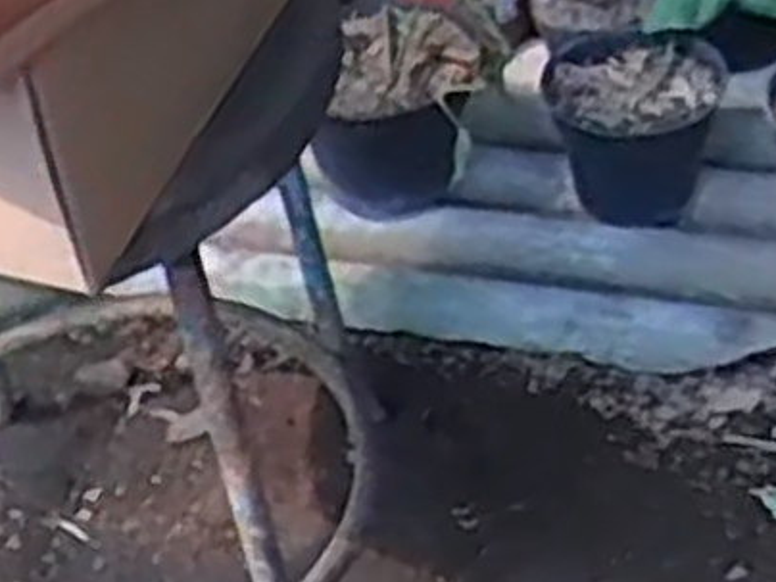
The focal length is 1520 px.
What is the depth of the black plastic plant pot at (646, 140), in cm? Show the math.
Edges: (634, 30), (634, 227)
Real size ≈ 14.1 cm
Size in pixels = 227 - 30 = 197 px
Depth = focal length × real size / size in pixels = 1520 × 14.1 / 197 = 108.8 cm
